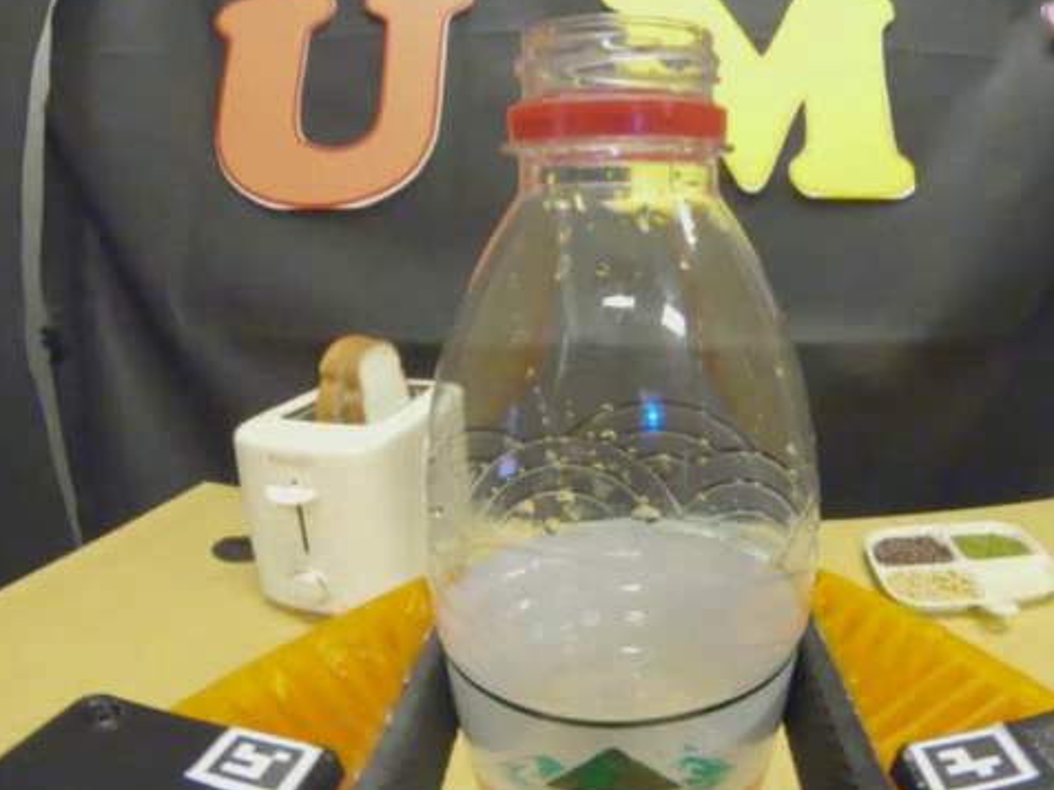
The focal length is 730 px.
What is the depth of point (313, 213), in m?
0.702
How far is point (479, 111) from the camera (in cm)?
70.4
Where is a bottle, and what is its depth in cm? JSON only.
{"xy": [621, 423], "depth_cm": 9.2}
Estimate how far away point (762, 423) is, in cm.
9.8
